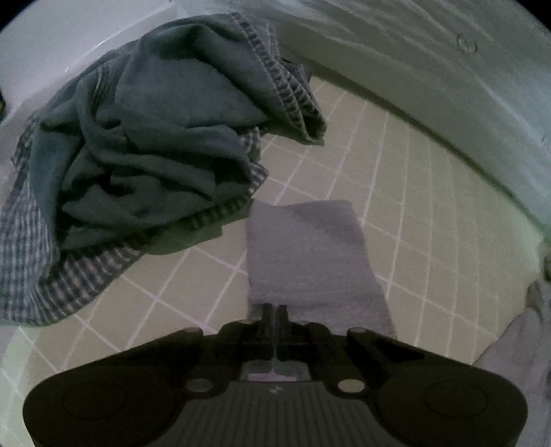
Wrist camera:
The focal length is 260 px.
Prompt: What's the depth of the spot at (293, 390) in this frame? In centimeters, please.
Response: 5.9

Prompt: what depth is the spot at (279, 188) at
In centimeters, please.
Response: 22.0

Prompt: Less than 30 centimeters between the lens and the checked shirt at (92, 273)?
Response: yep

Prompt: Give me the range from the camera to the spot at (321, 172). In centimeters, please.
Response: 23.8

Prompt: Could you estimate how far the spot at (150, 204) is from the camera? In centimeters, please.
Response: 15.1

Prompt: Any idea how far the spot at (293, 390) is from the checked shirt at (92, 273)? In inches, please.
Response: 6.6

